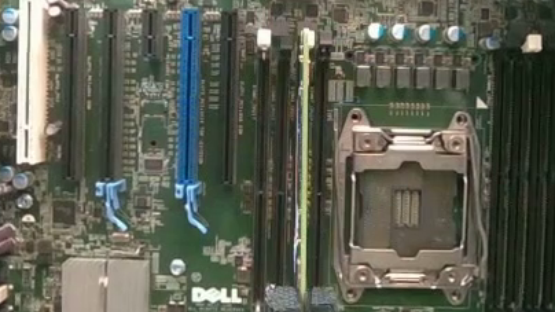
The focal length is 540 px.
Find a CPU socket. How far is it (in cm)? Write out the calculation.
Location: (403, 223)
Edge pixels: (405, 287), (407, 127)
Span in pixels = sqrt((407 - 405)^2 + (287 - 127)^2) = 160 px
True span ≈ 8.4 cm
Depth = focal length * true span / span in pixels = 540 * 8.4 / 160 = 28.4 cm
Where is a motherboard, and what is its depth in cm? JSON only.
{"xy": [271, 113], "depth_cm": 28.5}
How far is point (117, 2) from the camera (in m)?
0.287
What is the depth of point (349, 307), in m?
0.289
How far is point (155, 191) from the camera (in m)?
0.288
